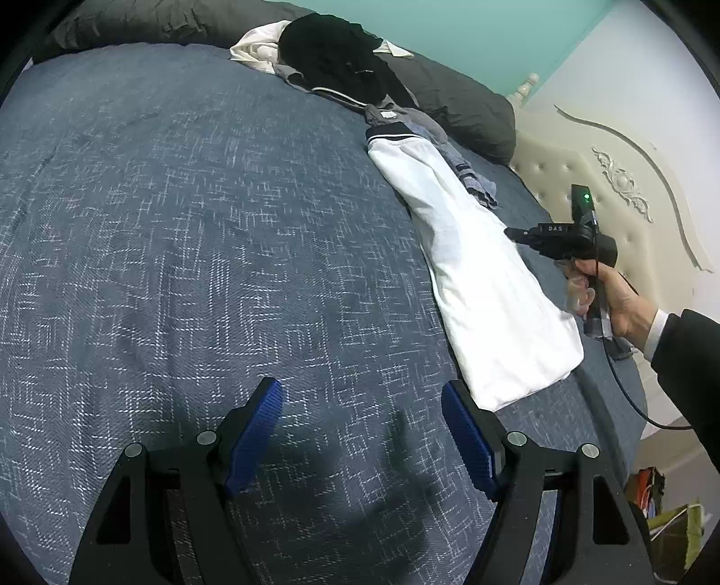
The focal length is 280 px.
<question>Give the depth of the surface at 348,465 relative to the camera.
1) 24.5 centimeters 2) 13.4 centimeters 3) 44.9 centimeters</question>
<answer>2)</answer>
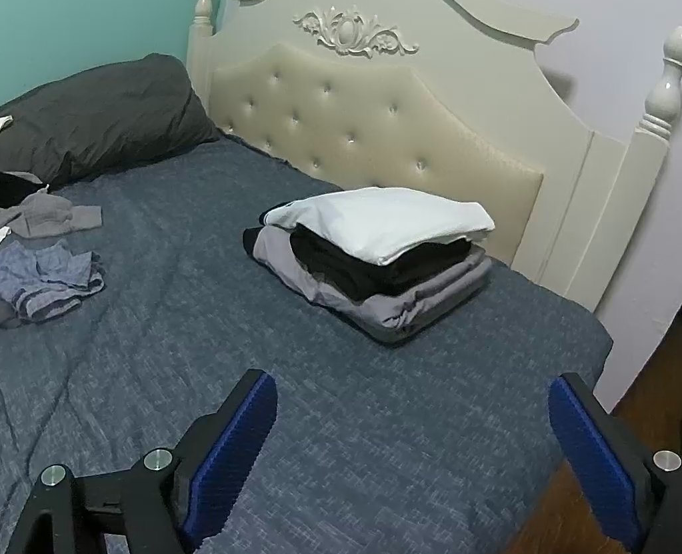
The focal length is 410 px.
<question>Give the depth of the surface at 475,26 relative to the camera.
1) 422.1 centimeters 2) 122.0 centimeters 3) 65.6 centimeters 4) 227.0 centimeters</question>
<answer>3)</answer>
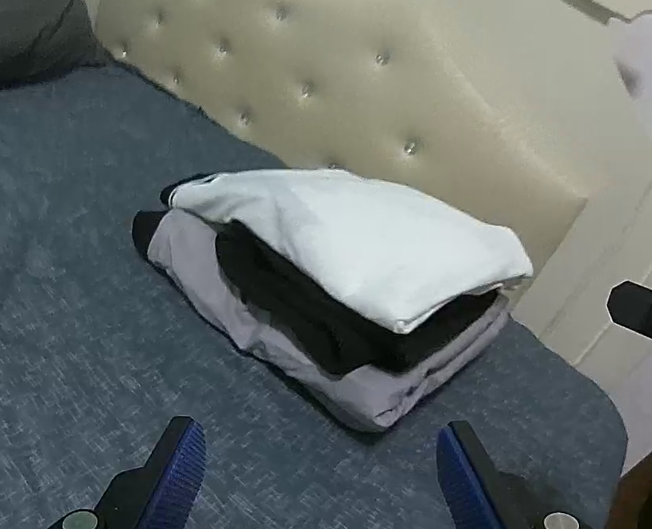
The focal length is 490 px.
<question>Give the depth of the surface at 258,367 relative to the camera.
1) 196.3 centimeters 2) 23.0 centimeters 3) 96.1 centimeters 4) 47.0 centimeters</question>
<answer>4)</answer>
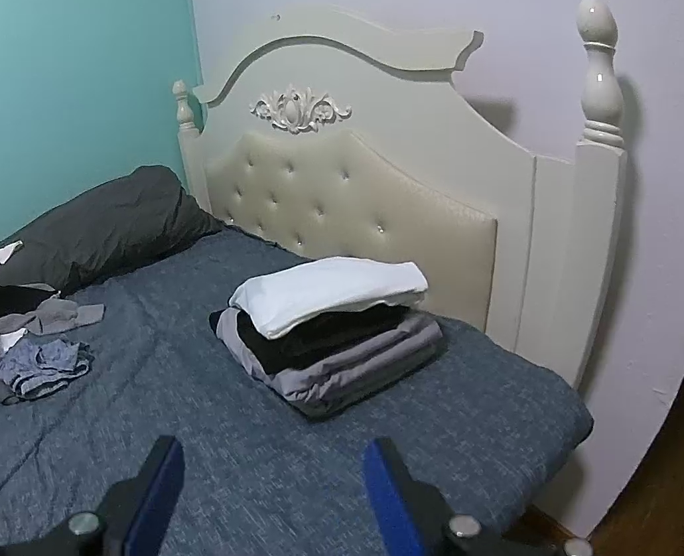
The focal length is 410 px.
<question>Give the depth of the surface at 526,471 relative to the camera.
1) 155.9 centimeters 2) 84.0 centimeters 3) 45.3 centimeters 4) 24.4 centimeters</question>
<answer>3)</answer>
